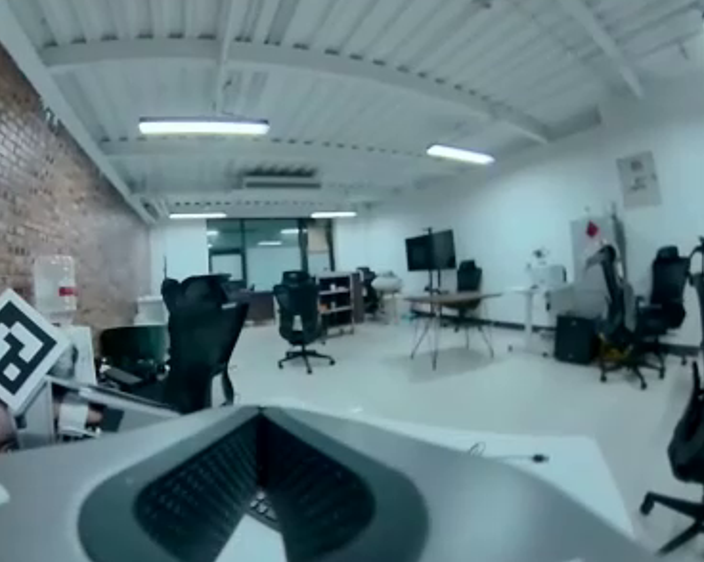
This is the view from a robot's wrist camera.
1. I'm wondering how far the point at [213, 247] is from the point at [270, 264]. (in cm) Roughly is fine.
96 centimetres
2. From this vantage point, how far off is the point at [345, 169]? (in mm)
4656 millimetres
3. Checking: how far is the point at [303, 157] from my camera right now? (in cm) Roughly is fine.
368 centimetres
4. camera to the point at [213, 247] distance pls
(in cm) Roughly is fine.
405 centimetres
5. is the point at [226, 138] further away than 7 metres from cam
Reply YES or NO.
NO
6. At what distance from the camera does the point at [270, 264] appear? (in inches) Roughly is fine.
177 inches
